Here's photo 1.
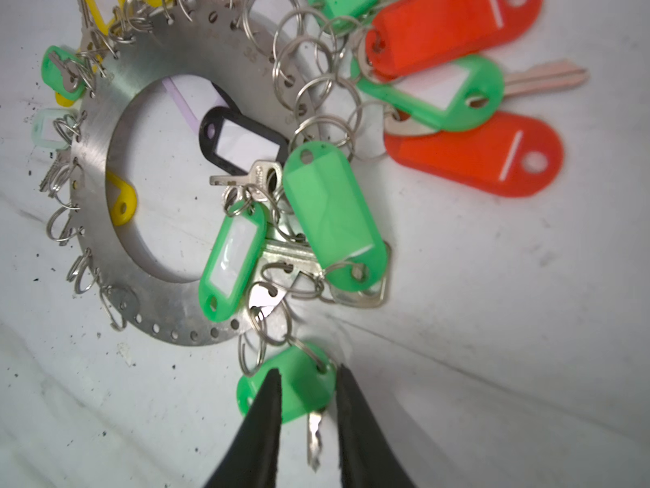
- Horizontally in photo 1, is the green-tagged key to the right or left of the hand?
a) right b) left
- b) left
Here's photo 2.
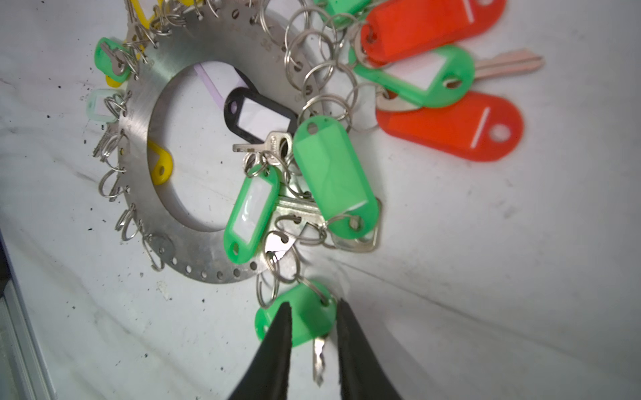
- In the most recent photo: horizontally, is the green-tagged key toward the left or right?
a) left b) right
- a) left
